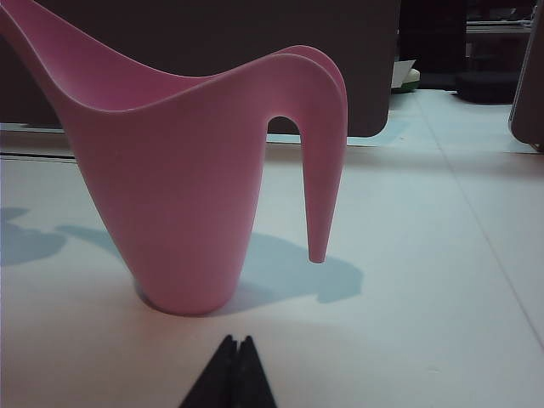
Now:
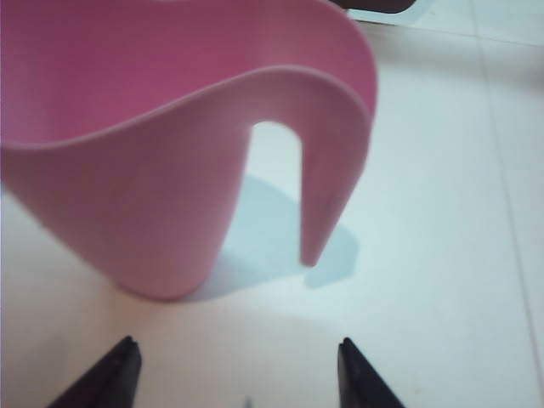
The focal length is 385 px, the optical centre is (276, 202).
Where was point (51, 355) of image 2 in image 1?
[88, 356]
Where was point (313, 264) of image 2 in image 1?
[321, 260]
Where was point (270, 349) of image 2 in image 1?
[289, 345]
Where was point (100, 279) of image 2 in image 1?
[136, 302]
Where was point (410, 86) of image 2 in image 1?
[391, 177]
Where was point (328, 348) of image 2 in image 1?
[342, 343]
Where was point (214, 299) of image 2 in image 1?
[237, 312]
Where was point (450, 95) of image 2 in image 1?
[425, 182]
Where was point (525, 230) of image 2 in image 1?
[507, 259]
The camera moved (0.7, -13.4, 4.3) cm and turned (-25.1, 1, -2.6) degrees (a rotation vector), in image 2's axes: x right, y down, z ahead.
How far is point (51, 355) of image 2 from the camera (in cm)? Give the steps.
In image 1: (88, 356)
Lens distortion: small
Without the rotation = (88, 356) rotated by (25.1, -1, 2.6) degrees = (90, 172)
Shift in y = 172 - 355 = -183 px
Pixels from centre = 172 - 202 = -30 px
Depth = (focal length · move down - pixels from centre · move ahead) / shift = (385 · (-13.4) - (-30) · 4.3) / (-183) = (-5159 - (-129)) / (-183) = -5030 / (-183) = 27.5 cm
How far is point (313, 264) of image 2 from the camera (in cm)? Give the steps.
In image 1: (321, 260)
Lens distortion: small
Without the rotation = (321, 260) rotated by (25.1, -1, 2.6) degrees = (317, 90)
Shift in y = 90 - 264 = -174 px
Pixels from centre = 90 - 202 = -112 px
Depth = (focal length · move down - pixels from centre · move ahead) / shift = (385 · (-13.4) - (-112) · 4.3) / (-174) = (-5159 - (-481.6)) / (-174) = -4677.4 / (-174) = 26.9 cm
